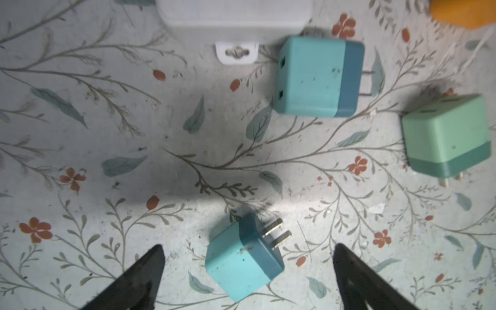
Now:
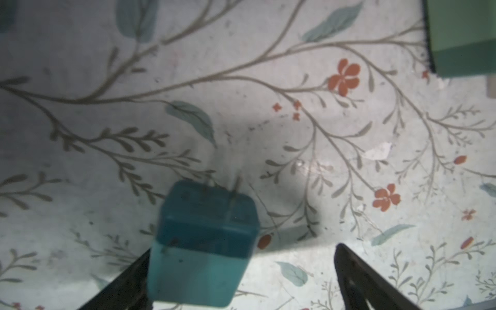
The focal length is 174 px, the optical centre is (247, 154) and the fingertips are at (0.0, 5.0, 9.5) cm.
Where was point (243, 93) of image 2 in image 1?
[302, 170]
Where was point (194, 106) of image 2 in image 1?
[274, 174]
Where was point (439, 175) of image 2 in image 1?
[416, 227]
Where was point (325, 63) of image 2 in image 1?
[348, 157]
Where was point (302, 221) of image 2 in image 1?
[327, 249]
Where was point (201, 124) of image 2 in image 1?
[276, 184]
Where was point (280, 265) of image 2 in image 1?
[309, 280]
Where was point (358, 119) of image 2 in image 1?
[365, 188]
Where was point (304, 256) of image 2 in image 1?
[325, 274]
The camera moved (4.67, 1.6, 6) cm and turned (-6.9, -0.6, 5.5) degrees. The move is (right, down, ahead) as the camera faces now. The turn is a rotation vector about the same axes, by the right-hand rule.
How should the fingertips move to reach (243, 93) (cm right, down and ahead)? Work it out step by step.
Same point in image 1: (302, 170)
Lens distortion: small
With the camera's turn undone = (302, 170) rotated by (6.9, 0.6, -5.5) degrees = (304, 144)
Disparity in x = 304 - 243 = 61 px
Pixels from centre = 304 - 247 = 57 px
Depth = (focal length * move right - pixels from centre * move ahead) / disparity = (174 * 4.67 - 57 * 6) / 61 = (812.58 - 342) / 61 = 470.58 / 61 = 7.7 cm
Right of the camera ≈ -0.2 cm
Down from the camera ≈ -2.5 cm
From the fingertips = (right, down, depth) - fingertips = (-0.2, -2.5, 7.7) - (0.0, 5.0, 9.5) = (-0.2, -7.5, -1.8) cm
Would closing now pinch that exact spot? no
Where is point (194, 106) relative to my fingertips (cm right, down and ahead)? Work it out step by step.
Same point in image 1: (274, 174)
Lens distortion: small
With the camera's turn undone = (274, 174) rotated by (6.9, 0.6, -5.5) degrees = (276, 150)
Disparity in x = 276 - 194 = 82 px
Pixels from centre = 276 - 247 = 29 px
Depth = (focal length * move right - pixels from centre * move ahead) / disparity = (174 * 4.67 - 29 * 6) / 82 = (812.58 - 174) / 82 = 638.58 / 82 = 7.8 cm
Right of the camera ≈ -2.4 cm
Down from the camera ≈ -2.0 cm
From the fingertips = (right, down, depth) - fingertips = (-2.4, -2.0, 7.8) - (0.0, 5.0, 9.5) = (-2.4, -7.0, -1.7) cm
Would closing now pinch that exact spot? no
